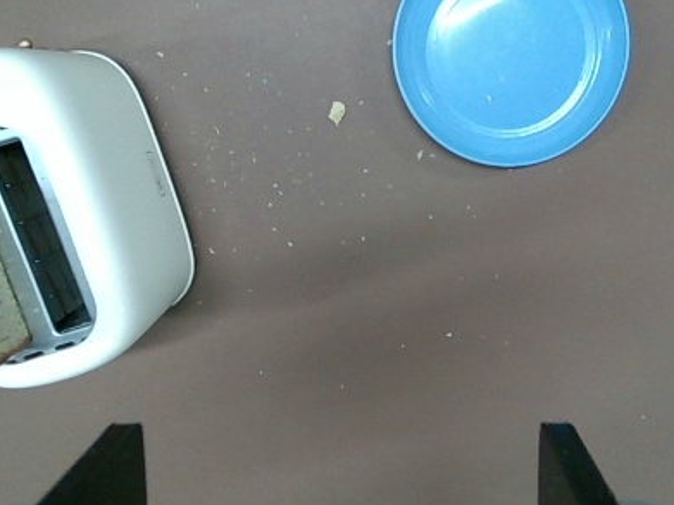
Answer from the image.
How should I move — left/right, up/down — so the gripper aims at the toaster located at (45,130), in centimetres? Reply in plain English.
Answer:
Lining up the fingers on the toaster located at (45,130) means moving them 20.4 cm left and 7.4 cm up.
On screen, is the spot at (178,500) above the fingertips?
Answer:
No.
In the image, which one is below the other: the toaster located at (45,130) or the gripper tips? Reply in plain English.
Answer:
The gripper tips appear below the toaster located at (45,130) in the image.
